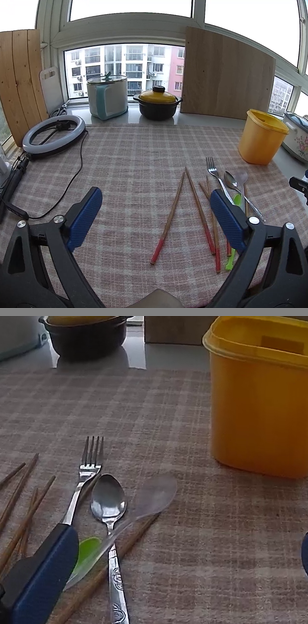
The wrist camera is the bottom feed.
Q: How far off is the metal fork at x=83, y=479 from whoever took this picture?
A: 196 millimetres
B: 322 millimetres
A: B
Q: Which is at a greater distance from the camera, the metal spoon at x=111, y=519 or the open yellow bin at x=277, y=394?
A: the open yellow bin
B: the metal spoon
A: B
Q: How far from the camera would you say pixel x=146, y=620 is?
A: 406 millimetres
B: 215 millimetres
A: B
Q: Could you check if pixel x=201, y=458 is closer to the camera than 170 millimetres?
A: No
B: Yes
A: A
